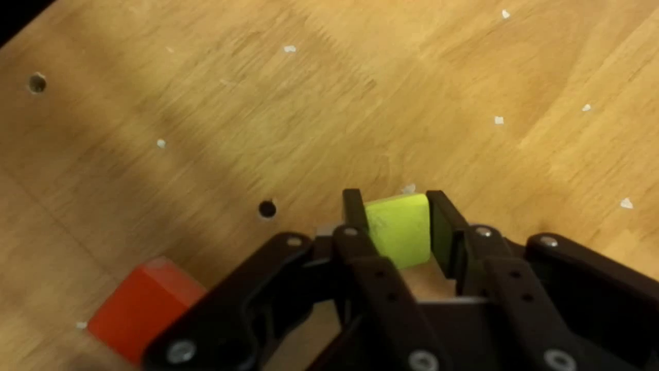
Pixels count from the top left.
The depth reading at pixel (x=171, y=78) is 188 mm.
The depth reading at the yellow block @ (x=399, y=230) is 161 mm.
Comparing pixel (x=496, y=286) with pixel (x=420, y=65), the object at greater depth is pixel (x=420, y=65).
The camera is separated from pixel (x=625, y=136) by 201 mm.
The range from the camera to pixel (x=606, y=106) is 200 mm.
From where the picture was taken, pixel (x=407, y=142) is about 193 mm away.
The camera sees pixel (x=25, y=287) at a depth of 181 mm.
